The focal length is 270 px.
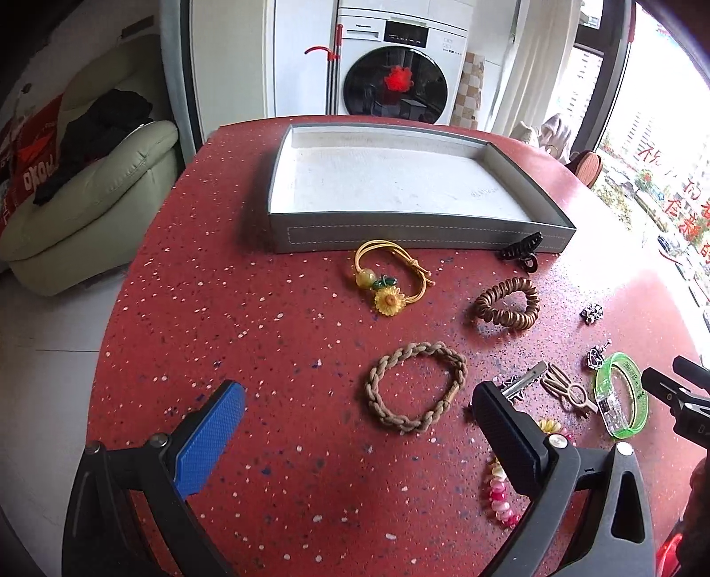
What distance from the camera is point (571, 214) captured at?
0.993 feet

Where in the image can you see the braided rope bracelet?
(415, 386)

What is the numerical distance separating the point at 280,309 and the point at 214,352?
50mm

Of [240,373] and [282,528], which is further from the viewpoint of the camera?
[240,373]

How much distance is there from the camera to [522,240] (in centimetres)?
20.3

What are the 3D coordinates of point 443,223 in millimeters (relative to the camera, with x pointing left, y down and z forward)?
(-64, -60, 191)

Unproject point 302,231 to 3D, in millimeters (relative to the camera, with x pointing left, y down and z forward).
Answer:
(38, -50, 183)

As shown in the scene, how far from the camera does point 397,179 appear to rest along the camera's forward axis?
26.9cm

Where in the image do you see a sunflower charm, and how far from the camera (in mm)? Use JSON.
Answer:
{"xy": [388, 278], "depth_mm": 173}

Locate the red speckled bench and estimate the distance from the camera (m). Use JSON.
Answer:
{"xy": [249, 320], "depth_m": 0.163}

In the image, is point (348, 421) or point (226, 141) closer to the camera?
point (348, 421)

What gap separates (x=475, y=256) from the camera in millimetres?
213

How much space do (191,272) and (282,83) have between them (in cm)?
120.3

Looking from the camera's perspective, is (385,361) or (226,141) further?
(226,141)

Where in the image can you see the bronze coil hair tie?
[508,304]

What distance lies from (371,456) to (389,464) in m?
0.010

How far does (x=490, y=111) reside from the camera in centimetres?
114.5

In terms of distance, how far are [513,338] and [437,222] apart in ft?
0.328

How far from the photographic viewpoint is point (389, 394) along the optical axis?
5.60 inches

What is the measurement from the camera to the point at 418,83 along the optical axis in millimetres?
929

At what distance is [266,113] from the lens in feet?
2.522

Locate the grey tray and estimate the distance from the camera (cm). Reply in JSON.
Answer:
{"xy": [413, 233], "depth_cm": 19.8}
